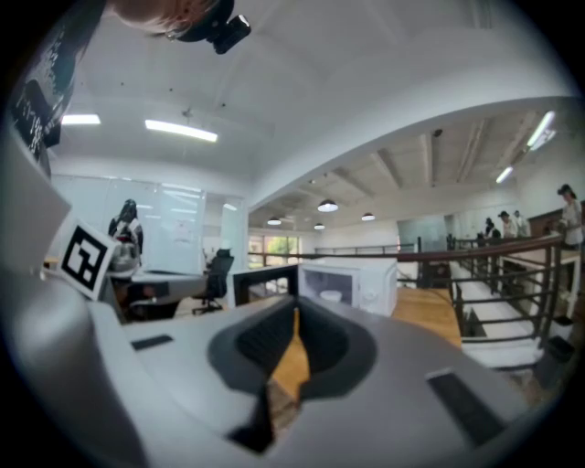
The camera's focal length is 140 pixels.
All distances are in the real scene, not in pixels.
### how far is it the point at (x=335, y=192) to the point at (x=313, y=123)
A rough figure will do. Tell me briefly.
3.7 meters or so.

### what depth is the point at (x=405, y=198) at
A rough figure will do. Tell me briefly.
4.3 meters.

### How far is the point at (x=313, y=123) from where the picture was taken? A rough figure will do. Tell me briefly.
1.8 meters, roughly.

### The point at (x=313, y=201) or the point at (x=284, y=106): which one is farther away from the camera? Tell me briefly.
Probably the point at (x=313, y=201).

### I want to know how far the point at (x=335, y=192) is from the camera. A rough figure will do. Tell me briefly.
I'd estimate 5.2 meters.

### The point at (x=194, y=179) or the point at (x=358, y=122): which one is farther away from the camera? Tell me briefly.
That's the point at (x=194, y=179).

